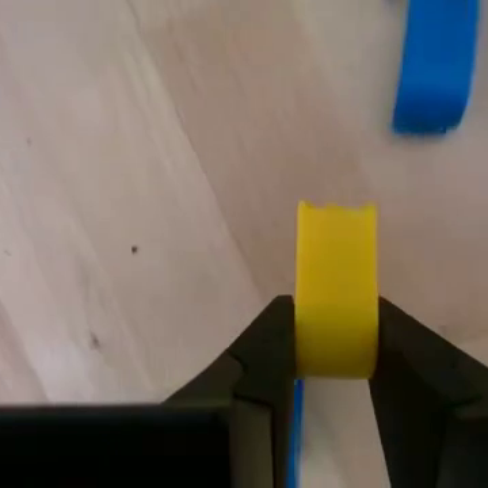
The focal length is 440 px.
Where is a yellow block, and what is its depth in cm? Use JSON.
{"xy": [338, 283], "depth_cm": 9.0}
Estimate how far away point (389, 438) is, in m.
0.084
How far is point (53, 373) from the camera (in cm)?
15.9
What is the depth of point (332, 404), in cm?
14.5
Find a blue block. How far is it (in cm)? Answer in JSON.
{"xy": [437, 68], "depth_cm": 10.4}
